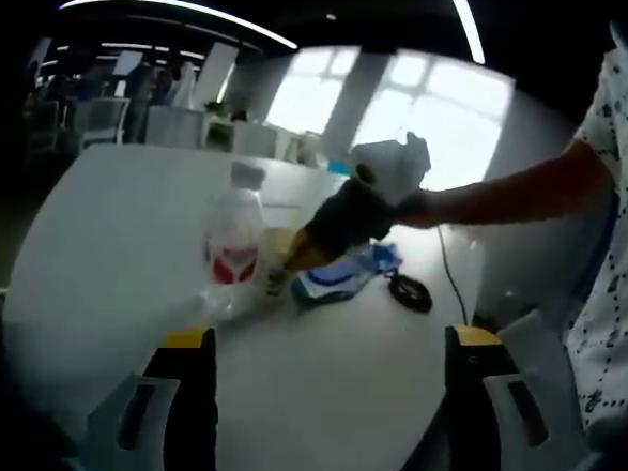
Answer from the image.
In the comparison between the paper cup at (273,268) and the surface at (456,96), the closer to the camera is the paper cup at (273,268).
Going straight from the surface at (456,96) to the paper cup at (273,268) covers 291.4 cm.
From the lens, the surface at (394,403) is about 20.4 cm away.
